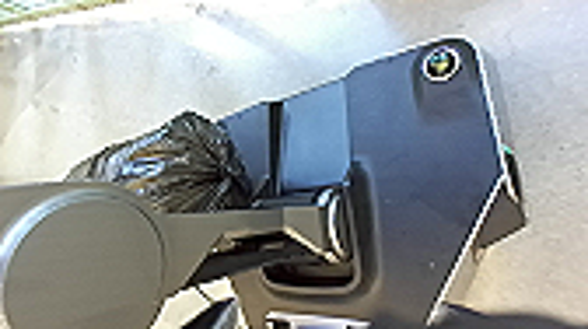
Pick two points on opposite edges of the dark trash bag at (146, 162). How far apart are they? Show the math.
Actual size ≈ 27.2 cm
Endpoints: (82, 162), (239, 162)
Size in the image = 239 - 82 = 157 px
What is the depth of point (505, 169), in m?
0.437
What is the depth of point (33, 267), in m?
0.191
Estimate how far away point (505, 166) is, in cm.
43.8
